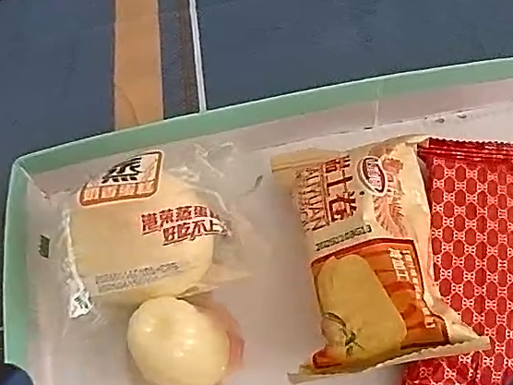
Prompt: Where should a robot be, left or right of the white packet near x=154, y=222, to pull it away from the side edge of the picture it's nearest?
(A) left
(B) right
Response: (B)

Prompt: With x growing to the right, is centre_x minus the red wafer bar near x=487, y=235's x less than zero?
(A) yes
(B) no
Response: (A)

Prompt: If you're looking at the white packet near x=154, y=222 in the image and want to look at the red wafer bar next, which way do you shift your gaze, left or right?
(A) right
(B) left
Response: (A)

